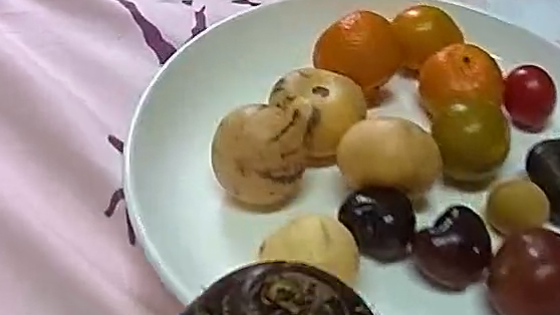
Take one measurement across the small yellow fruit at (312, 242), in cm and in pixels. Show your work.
Actual size ≈ 3.3 cm
Edge pixels: (272, 233), (359, 254)
Apparent size = √((359 - 272)² + (254 - 233)²) = 89 px
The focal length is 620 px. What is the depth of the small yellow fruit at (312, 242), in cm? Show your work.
Depth = focal length · actual size / apparent size = 620 · 3.3 / 89 = 23.0 cm
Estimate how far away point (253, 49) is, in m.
0.329
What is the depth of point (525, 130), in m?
0.312
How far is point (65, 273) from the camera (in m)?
0.254
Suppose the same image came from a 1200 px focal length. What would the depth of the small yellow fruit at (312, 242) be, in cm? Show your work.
Depth = focal length · actual size / apparent size = 1200 · 3.3 / 89 = 44.5 cm
